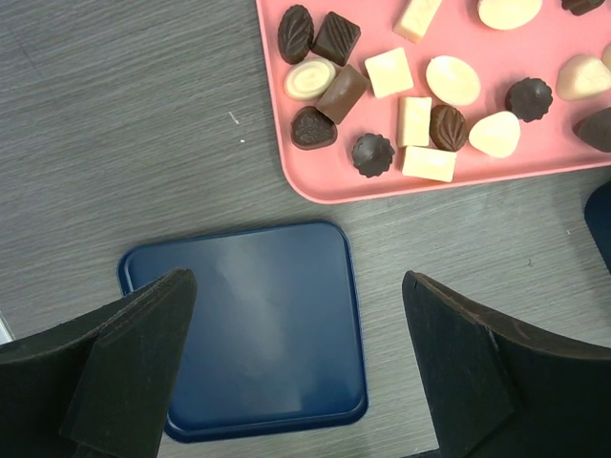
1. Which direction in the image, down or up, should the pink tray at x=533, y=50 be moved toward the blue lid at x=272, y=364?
down
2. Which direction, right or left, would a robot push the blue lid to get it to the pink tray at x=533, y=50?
right
